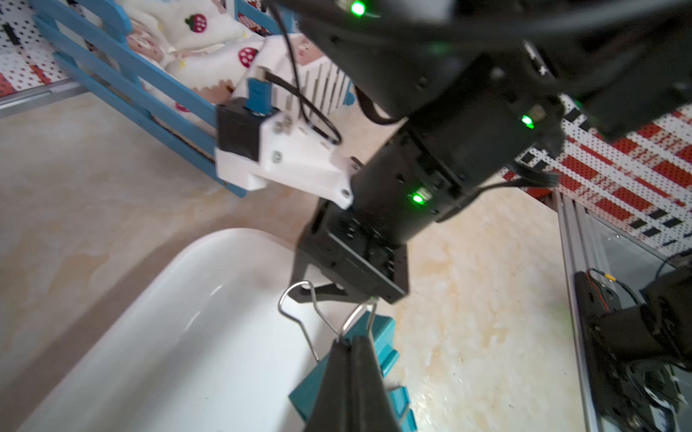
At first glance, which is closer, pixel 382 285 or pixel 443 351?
pixel 382 285

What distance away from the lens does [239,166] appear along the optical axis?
15.5 cm

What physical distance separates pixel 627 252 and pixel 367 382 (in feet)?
2.243

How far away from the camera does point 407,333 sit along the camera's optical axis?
0.269 metres

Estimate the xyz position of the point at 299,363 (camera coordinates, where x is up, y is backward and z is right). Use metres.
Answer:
(-0.121, -0.221, -0.041)

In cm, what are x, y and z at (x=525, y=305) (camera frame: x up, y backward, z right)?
(-11.5, -34.0, 24.7)

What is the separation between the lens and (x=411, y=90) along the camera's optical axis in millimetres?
106

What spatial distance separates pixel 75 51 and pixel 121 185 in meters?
0.165

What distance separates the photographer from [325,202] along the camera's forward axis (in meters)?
0.165

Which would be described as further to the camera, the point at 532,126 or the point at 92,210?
the point at 92,210

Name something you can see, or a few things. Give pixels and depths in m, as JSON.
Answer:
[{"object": "held teal clip", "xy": [386, 337], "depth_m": 0.118}]

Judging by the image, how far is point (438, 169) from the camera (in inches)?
5.12

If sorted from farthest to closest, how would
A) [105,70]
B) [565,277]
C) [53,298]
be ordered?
[565,277], [105,70], [53,298]

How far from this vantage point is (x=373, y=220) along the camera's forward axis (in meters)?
0.149

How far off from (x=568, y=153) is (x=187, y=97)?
647 mm

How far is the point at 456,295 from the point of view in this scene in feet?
1.033

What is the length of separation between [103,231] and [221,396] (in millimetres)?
180

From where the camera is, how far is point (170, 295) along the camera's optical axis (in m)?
0.177
